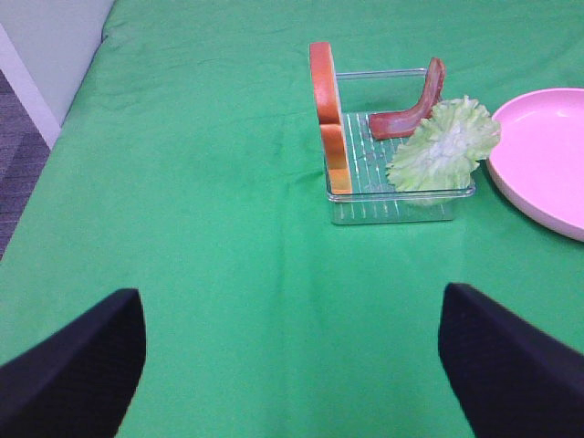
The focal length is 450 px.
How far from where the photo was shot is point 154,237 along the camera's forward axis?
0.443m

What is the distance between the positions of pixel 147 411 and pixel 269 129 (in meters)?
0.326

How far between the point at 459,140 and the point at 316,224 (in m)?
0.160

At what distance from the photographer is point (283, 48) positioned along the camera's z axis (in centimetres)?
65.3

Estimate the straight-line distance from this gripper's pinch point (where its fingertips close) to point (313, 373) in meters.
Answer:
0.253

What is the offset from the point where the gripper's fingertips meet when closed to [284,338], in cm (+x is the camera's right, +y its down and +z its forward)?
(-0.5, 8.2, 25.0)

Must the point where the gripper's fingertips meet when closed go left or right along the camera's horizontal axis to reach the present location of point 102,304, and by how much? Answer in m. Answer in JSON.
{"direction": "left", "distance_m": 0.044}

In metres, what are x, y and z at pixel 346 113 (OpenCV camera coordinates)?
(0.069, -0.105, 0.553)

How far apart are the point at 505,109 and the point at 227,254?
339mm

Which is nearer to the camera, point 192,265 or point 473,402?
point 473,402

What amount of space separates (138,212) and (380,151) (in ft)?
0.886

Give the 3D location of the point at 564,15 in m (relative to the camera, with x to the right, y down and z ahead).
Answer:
(0.409, -0.275, 0.678)

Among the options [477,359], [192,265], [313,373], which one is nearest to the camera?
[477,359]

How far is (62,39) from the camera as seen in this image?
0.590 metres

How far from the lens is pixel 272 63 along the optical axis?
2.068 ft

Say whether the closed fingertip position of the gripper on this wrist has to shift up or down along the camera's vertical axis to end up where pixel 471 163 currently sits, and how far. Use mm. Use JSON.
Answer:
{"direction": "up", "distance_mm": 64}

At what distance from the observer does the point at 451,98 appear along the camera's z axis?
0.562 m

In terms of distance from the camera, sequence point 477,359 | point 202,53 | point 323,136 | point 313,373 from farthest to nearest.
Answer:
point 202,53 > point 323,136 > point 313,373 > point 477,359

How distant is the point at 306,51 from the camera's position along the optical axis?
64.5 centimetres

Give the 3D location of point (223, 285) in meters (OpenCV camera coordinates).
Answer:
(-0.061, 0.077, 0.405)

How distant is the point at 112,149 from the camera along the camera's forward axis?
529 mm

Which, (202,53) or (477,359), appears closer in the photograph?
(477,359)

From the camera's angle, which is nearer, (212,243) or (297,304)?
(297,304)

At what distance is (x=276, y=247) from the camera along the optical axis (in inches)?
16.89

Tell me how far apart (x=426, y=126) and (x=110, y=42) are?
1.602 ft

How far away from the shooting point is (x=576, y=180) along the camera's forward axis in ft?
1.505

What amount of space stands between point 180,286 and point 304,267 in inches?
4.46
